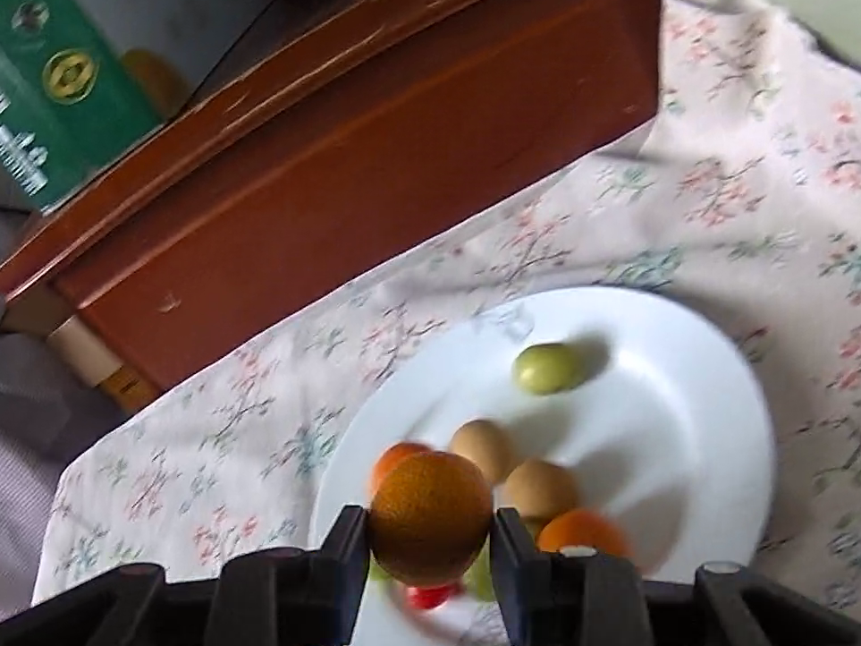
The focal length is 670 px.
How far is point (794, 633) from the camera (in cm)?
7.1
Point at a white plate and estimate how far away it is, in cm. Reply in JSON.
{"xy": [665, 441], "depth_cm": 25.1}
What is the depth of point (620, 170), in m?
0.36
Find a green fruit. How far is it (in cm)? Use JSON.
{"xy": [546, 368], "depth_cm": 28.5}
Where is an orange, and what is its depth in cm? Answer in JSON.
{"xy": [432, 509], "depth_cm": 13.5}
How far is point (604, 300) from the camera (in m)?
0.30
